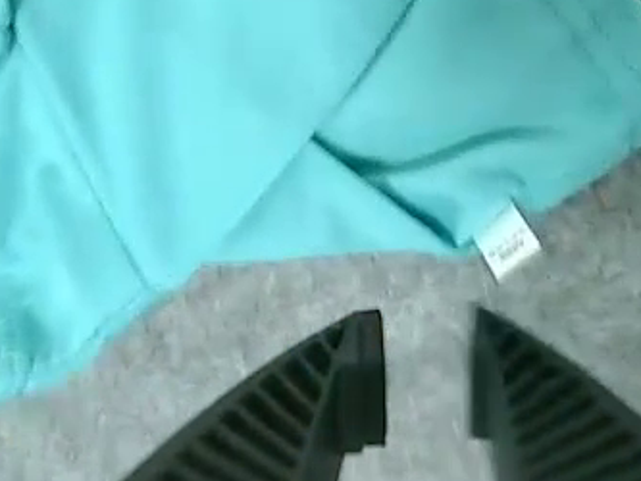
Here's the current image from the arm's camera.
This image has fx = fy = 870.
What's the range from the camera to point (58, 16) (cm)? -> 22.6 cm
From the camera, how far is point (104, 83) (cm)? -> 22.7 cm
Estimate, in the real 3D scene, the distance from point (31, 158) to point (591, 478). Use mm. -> 186 mm
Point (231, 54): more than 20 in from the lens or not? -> no
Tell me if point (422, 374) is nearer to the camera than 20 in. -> yes
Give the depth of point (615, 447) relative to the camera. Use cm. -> 9.7 cm
